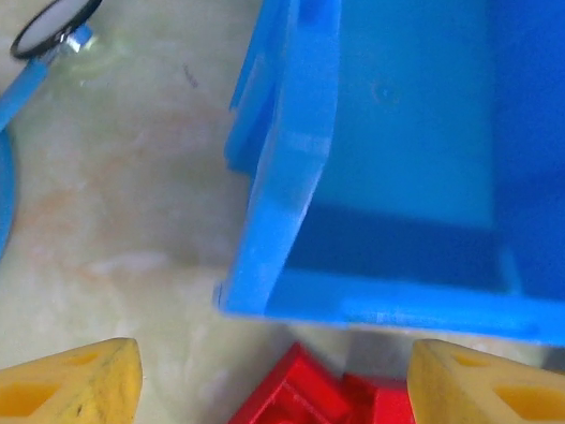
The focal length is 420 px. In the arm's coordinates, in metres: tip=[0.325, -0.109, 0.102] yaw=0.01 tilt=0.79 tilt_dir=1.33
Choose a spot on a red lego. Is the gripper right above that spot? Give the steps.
Red lego: pixel (296, 415)
Spot straight below the gripper: (224, 320)
Offset right in the picture ≈ 0.028 m
Offset up in the picture ≈ -0.035 m
Picture right, in the arm's axes = (cos(yaw), sin(yaw)) = (cos(0.01), sin(0.01)) = (1.000, 0.010)
Picture up, in the arm's axes = (-sin(yaw), cos(yaw)) = (-0.010, 1.000)
Move = offset right * picture right + offset up * picture up = 0.028 * (1.000, 0.010) + (-0.035) * (-0.010, 1.000) = (0.028, -0.035) m
Goal = tip + move = (0.325, -0.109) + (0.028, -0.035) = (0.353, -0.144) m
Length of the move = sqrt(0.028^2 + (-0.035)^2) = 0.045 m
Lined up (within 0.02 m)? 0.045 >= 0.02, so no
